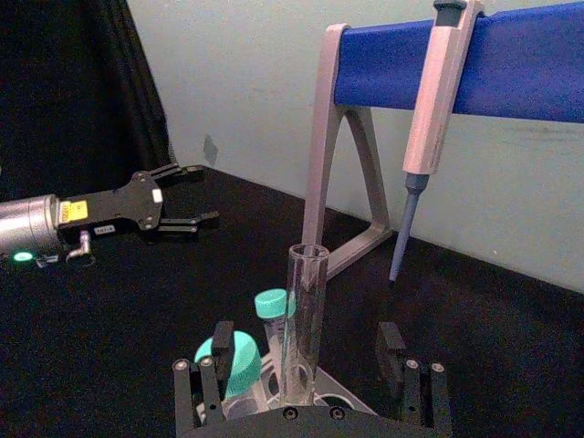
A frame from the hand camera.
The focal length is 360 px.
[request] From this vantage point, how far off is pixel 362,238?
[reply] That's 482 mm.
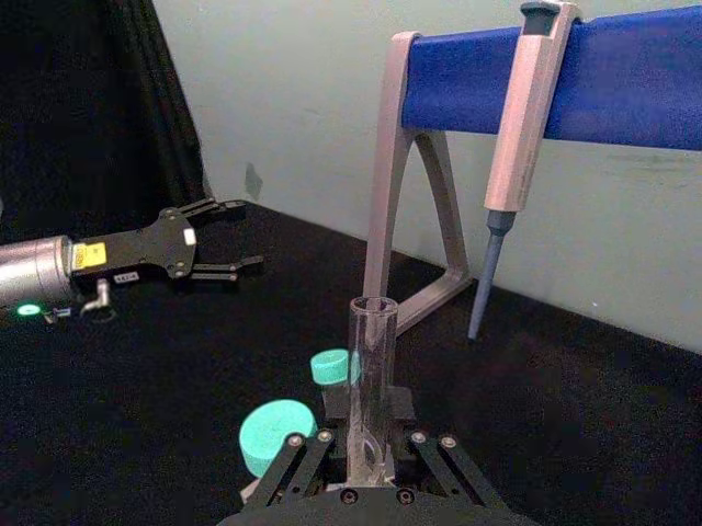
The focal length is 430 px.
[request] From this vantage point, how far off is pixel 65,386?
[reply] That's 421 mm.
